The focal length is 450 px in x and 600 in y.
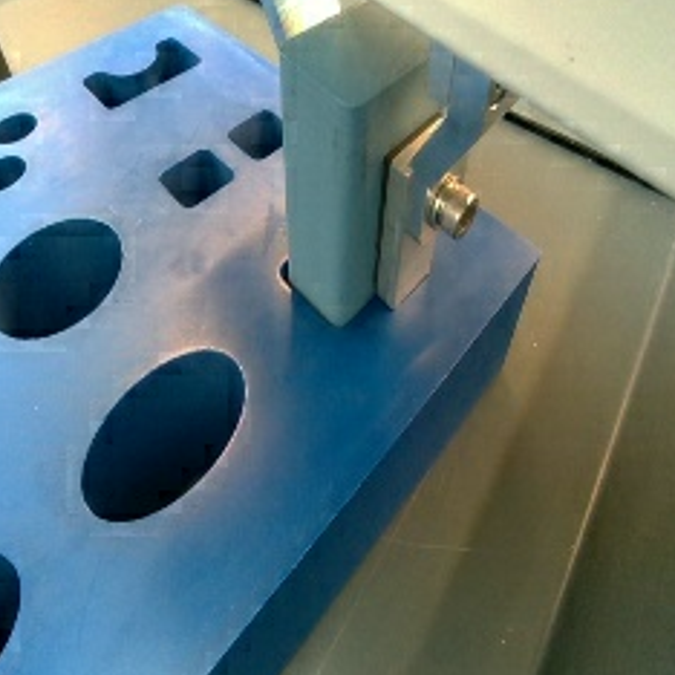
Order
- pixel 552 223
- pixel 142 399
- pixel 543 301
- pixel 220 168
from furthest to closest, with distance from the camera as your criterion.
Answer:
pixel 552 223, pixel 543 301, pixel 220 168, pixel 142 399

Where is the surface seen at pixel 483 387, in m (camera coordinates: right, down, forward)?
(0.054, 0.014, 0.169)

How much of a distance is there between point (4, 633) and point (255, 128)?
0.517 feet

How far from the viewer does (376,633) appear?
0.14 metres

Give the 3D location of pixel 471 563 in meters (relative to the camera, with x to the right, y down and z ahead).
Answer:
(0.044, 0.056, 0.149)

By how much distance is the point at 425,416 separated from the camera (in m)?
0.13

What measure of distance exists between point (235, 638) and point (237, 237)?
0.10 meters

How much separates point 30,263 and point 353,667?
0.15 meters

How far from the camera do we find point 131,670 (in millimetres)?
90

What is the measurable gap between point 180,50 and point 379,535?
0.20 meters

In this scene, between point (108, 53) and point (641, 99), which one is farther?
point (108, 53)

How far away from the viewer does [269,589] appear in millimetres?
98

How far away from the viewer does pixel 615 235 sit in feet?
0.74

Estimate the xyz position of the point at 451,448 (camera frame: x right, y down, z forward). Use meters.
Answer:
(0.043, 0.031, 0.169)

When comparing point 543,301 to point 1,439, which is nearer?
point 1,439

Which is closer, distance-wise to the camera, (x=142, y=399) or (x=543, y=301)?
(x=142, y=399)

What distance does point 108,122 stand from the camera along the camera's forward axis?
0.630 feet

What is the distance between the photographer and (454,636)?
13.8 centimetres

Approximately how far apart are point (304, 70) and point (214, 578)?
0.294 feet

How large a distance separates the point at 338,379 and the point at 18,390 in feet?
0.29

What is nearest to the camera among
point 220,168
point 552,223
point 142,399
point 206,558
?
point 206,558

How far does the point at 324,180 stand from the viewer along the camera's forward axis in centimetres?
11.5

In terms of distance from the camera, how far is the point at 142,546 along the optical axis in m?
0.10
